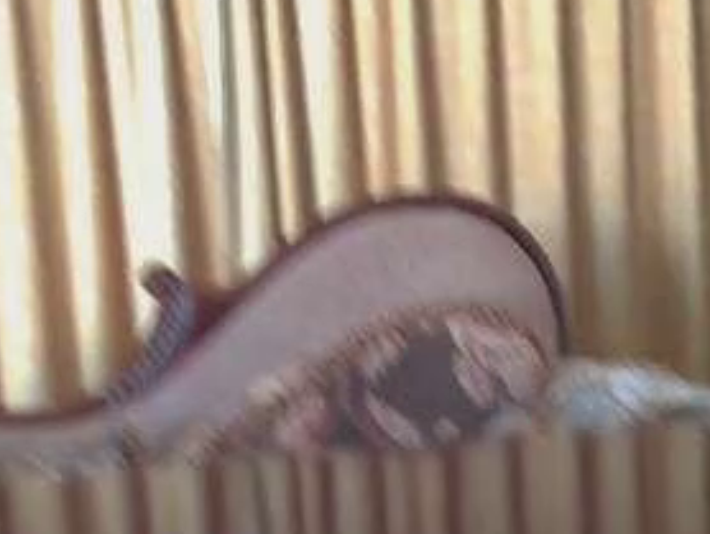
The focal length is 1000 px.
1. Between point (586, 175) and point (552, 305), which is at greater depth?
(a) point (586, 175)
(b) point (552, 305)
(a)
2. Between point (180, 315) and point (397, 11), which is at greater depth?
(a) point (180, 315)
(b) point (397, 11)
(b)
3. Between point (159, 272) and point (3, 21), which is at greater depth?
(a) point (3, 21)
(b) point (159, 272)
(a)
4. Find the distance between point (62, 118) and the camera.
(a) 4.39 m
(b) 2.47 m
(b)
